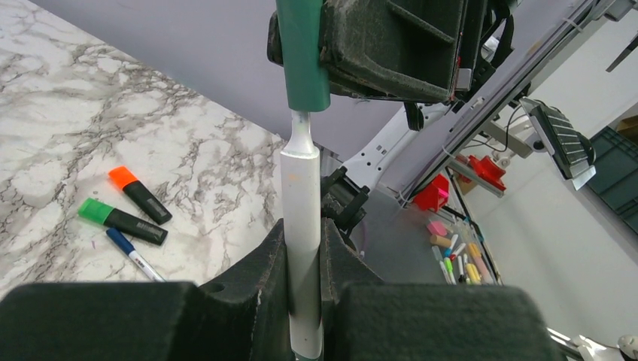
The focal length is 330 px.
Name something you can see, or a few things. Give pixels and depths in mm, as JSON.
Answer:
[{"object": "green pen cap", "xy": [302, 65], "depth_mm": 86}, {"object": "thin white pen", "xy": [300, 180], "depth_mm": 102}]

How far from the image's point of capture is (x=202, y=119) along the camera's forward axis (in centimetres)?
67.7

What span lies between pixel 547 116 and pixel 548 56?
0.456ft

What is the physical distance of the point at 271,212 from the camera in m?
0.593

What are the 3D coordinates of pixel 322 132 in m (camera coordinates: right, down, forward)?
(0.001, -0.130, 0.824)

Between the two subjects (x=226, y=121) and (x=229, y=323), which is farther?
(x=226, y=121)

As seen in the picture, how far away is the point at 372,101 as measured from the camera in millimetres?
764

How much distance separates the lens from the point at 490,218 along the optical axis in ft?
9.787

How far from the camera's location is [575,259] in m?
2.143

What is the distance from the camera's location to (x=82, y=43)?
0.642 metres

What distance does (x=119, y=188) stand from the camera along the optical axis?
1.512 feet

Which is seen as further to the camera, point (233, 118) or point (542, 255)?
point (542, 255)

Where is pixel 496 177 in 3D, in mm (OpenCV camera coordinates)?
(745, -31, 1387)

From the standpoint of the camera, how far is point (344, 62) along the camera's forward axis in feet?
0.280

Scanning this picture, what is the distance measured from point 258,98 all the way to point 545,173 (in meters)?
2.721

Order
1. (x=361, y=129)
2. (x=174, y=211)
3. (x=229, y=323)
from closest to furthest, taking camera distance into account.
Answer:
(x=229, y=323), (x=174, y=211), (x=361, y=129)

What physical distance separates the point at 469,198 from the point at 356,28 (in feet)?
11.911

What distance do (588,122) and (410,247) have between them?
2598mm
